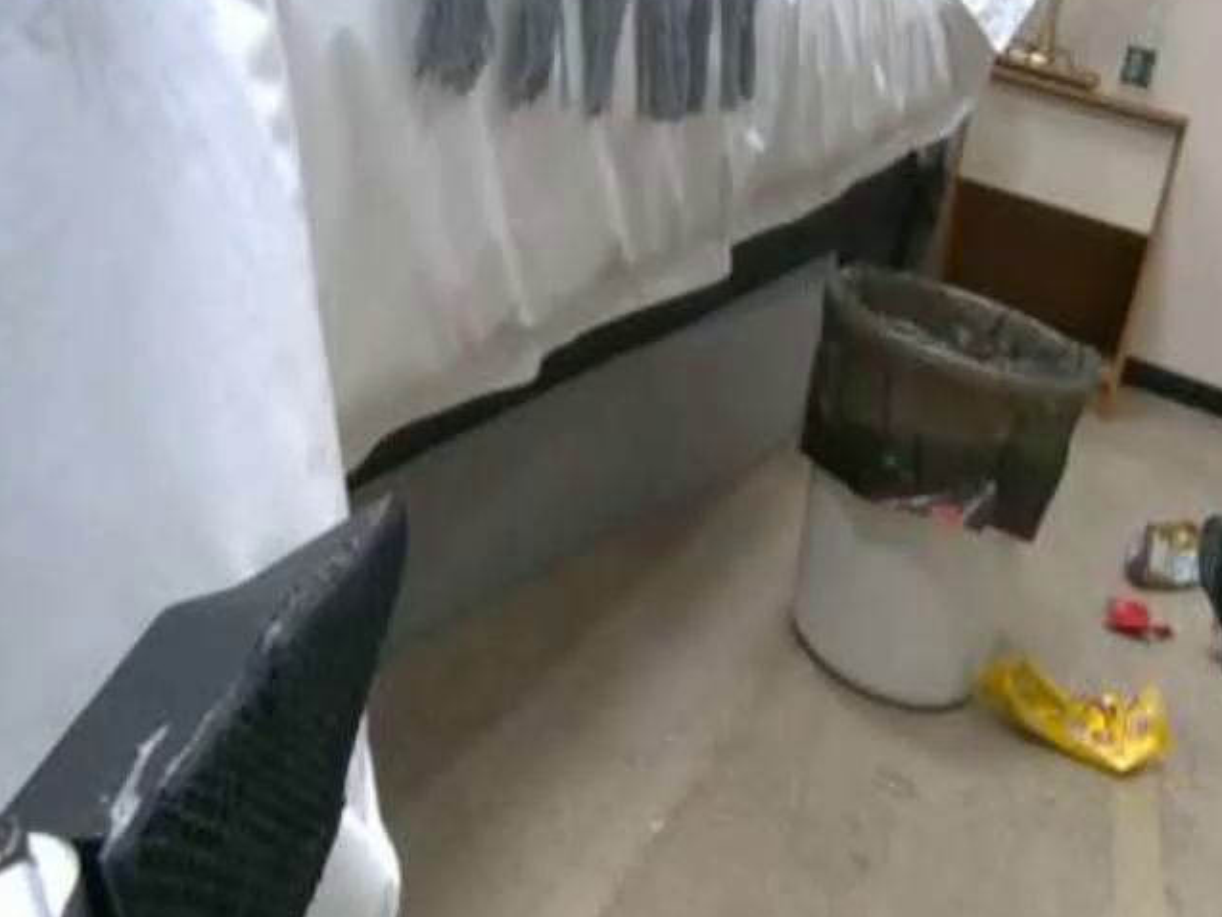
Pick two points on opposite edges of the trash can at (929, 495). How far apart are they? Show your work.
True size ≈ 19.9 cm
Opposite edges: (812, 461), (1038, 528)
Size in pixels = √((1038 - 812)² + (528 - 461)²) = 236 px
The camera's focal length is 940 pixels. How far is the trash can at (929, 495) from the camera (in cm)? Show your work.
Distance from the camera = focal length · true size / size in pixels = 940 · 19.9 / 236 = 79.3 cm
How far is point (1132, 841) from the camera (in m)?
0.779
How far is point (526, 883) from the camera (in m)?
0.592
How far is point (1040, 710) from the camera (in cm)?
84.9
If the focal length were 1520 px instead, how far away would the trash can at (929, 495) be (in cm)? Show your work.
Distance from the camera = focal length · true size / size in pixels = 1520 · 19.9 / 236 = 128.2 cm
